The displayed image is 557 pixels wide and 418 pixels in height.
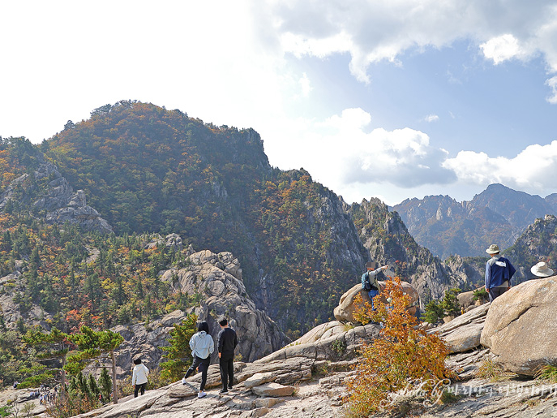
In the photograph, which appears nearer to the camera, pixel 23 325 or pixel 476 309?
pixel 476 309

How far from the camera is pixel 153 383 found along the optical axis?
77.2ft

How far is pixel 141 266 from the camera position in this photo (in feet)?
186

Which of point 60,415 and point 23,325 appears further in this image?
point 23,325

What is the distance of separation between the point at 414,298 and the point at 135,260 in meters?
54.9

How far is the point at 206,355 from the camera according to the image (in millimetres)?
10301

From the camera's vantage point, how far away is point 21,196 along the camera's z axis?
76.0 meters

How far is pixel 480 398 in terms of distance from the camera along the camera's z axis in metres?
6.36

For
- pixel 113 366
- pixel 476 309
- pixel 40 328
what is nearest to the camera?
pixel 476 309

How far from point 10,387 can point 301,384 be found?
37069mm

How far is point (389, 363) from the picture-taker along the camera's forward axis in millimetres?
6749

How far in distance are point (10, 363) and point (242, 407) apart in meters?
38.8

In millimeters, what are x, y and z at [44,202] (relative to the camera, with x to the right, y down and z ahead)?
(-60108, -1580, 78316)

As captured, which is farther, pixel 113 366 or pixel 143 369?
pixel 113 366

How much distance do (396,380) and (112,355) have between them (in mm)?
18730

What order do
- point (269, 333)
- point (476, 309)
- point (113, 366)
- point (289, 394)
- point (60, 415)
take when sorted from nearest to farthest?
point (289, 394)
point (476, 309)
point (60, 415)
point (113, 366)
point (269, 333)

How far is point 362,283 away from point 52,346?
45217mm

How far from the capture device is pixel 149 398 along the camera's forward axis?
11284 millimetres

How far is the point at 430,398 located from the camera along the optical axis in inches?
268

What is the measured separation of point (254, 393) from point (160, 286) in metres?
44.5

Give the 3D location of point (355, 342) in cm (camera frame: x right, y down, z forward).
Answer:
(323, 566, 1319)

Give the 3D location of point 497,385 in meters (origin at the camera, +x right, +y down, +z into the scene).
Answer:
(4.57, 3.71, 6.61)

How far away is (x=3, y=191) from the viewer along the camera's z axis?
75629 mm
